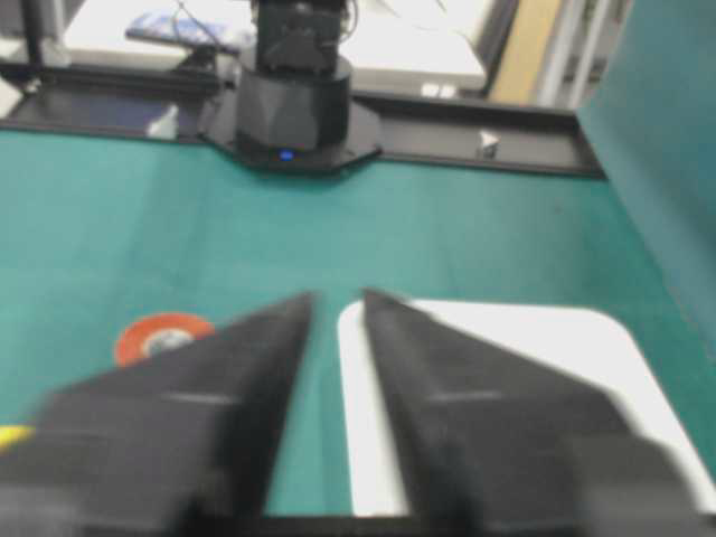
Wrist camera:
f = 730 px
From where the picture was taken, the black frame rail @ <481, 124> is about 91.8 cm away.
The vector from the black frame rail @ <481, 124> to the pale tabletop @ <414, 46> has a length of 38.3 cm.
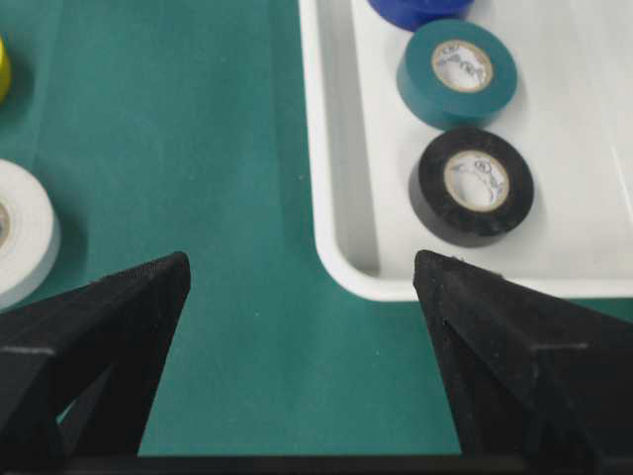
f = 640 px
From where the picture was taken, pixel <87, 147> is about 35.0 cm away.
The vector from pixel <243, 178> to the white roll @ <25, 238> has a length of 11.6 cm.
